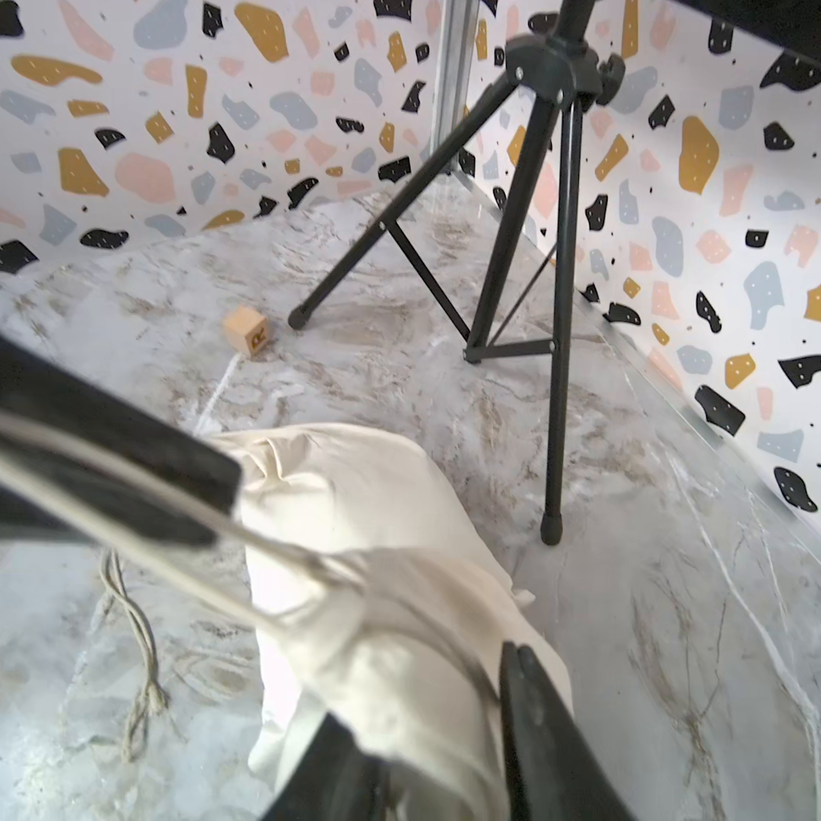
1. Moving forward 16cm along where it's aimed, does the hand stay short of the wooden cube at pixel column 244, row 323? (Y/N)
Y.
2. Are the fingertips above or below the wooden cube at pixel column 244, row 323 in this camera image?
Below.
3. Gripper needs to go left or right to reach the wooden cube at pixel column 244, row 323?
left
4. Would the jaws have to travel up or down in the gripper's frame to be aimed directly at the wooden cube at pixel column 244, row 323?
Down.
